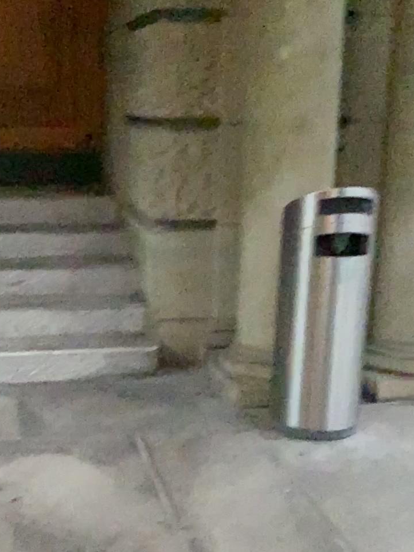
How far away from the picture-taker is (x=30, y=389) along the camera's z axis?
4.39 metres

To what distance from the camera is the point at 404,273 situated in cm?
445

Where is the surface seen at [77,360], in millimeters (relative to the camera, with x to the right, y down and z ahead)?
(-660, 428, 4620)

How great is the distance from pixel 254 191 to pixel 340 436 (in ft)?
3.75

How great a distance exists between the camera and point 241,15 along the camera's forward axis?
4075 millimetres

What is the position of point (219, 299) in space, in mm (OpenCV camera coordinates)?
(62, 119, 4589)

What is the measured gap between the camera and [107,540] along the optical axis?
295 cm

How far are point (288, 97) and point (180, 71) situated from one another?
0.71 m

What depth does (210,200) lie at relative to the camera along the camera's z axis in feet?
15.0

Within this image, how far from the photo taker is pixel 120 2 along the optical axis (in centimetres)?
490

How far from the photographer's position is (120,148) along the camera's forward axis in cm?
502

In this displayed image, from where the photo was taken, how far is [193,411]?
14.0 feet

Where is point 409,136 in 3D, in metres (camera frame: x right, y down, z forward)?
(0.92, -0.64, 4.33)

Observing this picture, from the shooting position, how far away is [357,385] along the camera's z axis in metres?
4.44
